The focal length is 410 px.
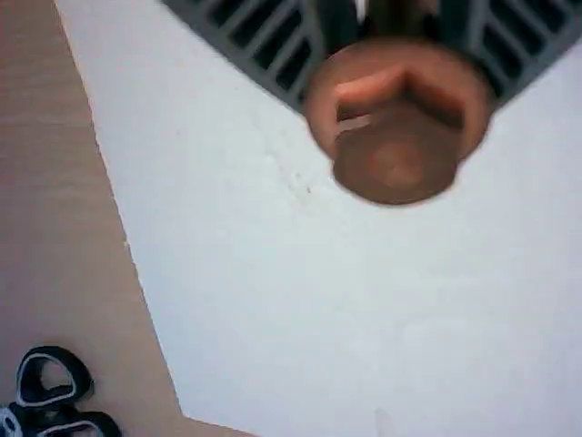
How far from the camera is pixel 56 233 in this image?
212 millimetres
